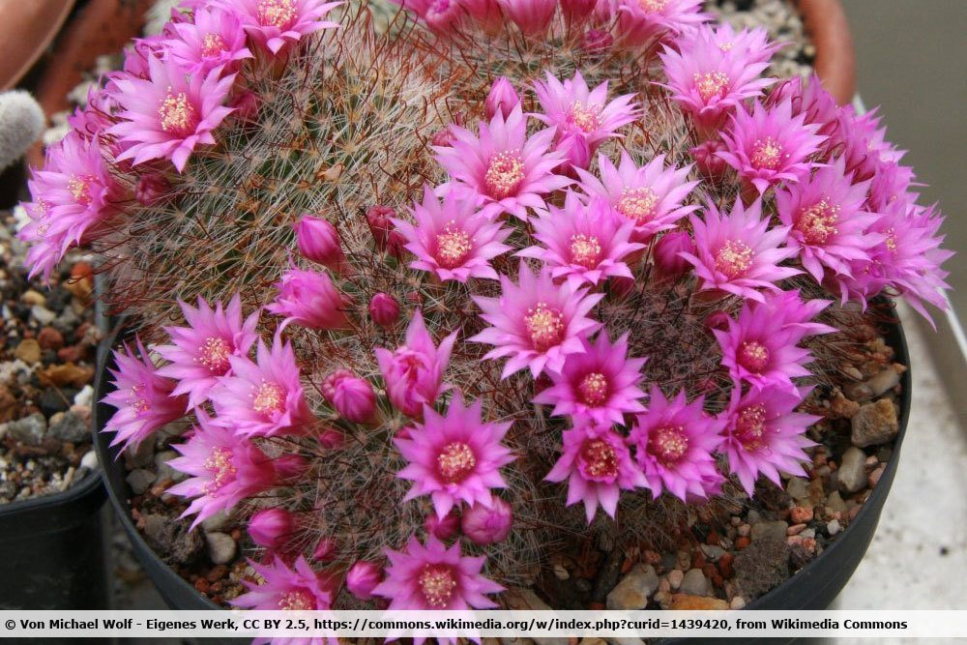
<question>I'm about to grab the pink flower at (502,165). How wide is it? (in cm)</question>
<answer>About 2.3 centimeters.</answer>
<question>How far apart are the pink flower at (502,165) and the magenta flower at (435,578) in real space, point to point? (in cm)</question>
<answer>Roughly 6.9 centimeters.</answer>
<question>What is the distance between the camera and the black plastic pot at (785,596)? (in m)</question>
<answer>Around 0.254 meters.</answer>
